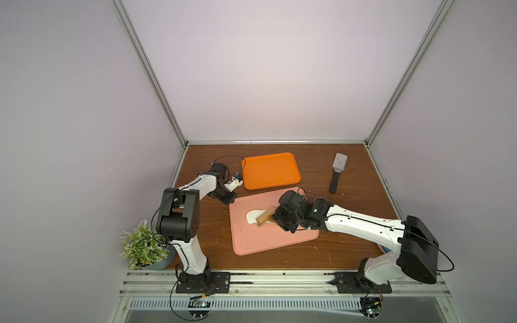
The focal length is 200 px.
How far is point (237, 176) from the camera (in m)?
0.91
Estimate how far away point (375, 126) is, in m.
1.16
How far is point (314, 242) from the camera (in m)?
0.85
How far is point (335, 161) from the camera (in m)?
1.13
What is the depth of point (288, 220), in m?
0.68
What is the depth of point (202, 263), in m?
0.64
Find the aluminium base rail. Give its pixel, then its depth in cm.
(242, 283), 75.9 cm
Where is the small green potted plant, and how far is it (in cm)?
(145, 247), 66.9 cm
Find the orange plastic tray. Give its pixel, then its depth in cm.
(272, 171), 112.9 cm
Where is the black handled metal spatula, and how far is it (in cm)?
(339, 163), 112.4 cm
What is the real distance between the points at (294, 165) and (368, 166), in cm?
42.7
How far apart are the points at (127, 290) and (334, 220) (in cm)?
81.7
